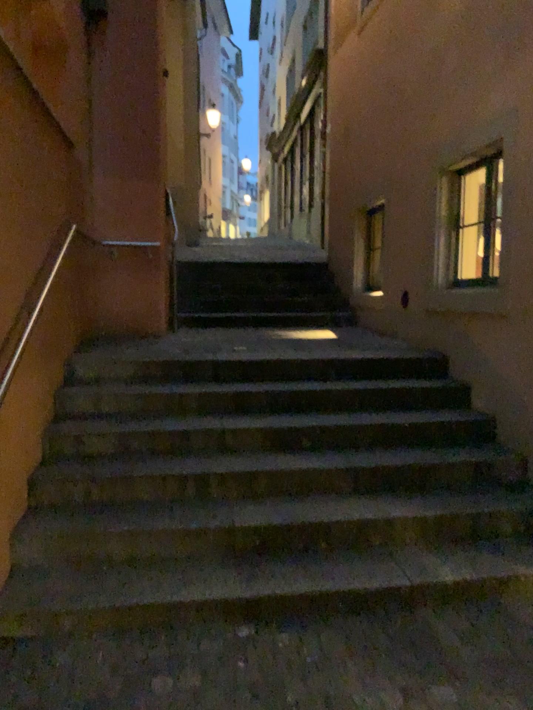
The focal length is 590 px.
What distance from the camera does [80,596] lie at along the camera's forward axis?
2.48 metres

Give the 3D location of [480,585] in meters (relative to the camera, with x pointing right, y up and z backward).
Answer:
(0.99, -1.10, -2.73)

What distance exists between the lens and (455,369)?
4.34 metres

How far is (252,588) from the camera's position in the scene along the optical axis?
8.40ft

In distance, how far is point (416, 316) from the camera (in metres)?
4.93

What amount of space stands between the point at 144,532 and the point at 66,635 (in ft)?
1.79

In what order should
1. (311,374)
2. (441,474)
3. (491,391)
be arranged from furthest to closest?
(311,374), (491,391), (441,474)

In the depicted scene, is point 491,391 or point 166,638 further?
point 491,391

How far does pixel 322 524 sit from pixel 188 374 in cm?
160

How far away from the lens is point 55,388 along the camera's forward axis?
12.3 feet

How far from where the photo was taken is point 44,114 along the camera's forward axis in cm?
343

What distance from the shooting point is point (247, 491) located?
3213mm

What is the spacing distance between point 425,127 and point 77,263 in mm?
2916

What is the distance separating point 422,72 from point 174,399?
3.28 meters

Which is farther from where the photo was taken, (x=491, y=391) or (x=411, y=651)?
(x=491, y=391)

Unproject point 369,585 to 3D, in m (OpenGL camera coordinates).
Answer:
(0.46, -1.06, -2.63)

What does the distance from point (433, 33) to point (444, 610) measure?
4122 millimetres

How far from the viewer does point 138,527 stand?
2.82m

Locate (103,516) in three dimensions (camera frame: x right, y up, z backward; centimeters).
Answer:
(-79, -82, -288)

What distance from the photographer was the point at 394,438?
3693 mm

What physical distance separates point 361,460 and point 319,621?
3.34 ft

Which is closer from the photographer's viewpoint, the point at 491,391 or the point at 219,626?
the point at 219,626

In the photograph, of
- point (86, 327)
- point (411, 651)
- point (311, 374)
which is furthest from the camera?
point (86, 327)
